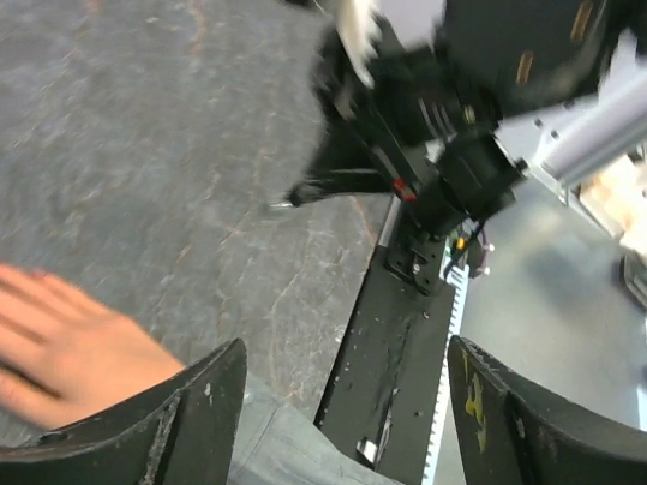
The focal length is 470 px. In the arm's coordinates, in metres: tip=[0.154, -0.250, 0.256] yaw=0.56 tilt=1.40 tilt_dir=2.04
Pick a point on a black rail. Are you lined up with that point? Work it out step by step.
Black rail: pixel (393, 348)
Spot straight below the gripper: (185, 459)
Gap right in the image ≈ 0.188 m
Gap up in the image ≈ 0.124 m
Image right, in the arm's axes = (cos(yaw), sin(yaw)) = (cos(0.56), sin(0.56)) = (0.847, 0.531)
Image up, in the arm's axes = (-sin(yaw), cos(yaw)) = (-0.531, 0.847)
Move = gap right × image right + gap up × image up = 0.188 × (0.847, 0.531) + 0.124 × (-0.531, 0.847) = (0.093, 0.205) m
Goal = tip + move = (0.154, -0.250) + (0.093, 0.205) = (0.247, -0.045) m
Distance to move = √(0.093² + 0.205²) = 0.225 m
Lined up (within 0.02 m)? 0.225 ≥ 0.02, so no
